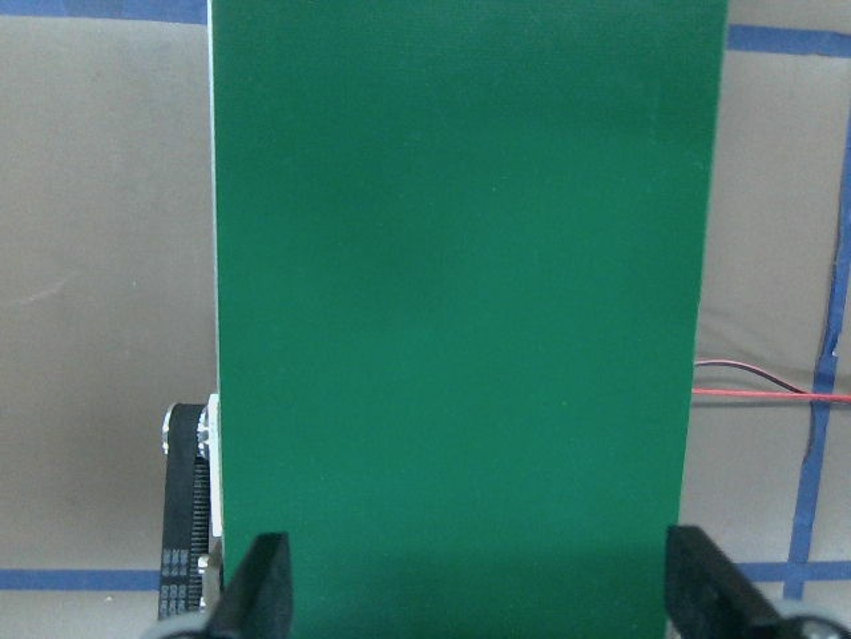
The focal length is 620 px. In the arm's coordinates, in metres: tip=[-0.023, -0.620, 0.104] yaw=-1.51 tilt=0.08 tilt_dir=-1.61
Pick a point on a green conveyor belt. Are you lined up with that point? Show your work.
Green conveyor belt: at (462, 187)
Spot straight below the gripper: (455, 484)
Offset right in the picture ≈ 0.004 m
Offset up in the picture ≈ 0.094 m
Picture right, in the arm's axes = (cos(yaw), sin(yaw)) = (cos(-1.51), sin(-1.51)) = (0.061, -0.998)
Picture up, in the arm's axes = (-sin(yaw), cos(yaw)) = (0.998, 0.061)
Move = offset right · picture right + offset up · picture up = 0.004 · (0.061, -0.998) + 0.094 · (0.998, 0.061) = (0.094, 0.002) m
New position = tip + move = (-0.023, -0.620) + (0.094, 0.002) = (0.071, -0.618) m
Distance to move = √(0.094² + 0.002²) = 0.094 m
Lined up (within 0.02 m)? 0.094 ≥ 0.02, so no
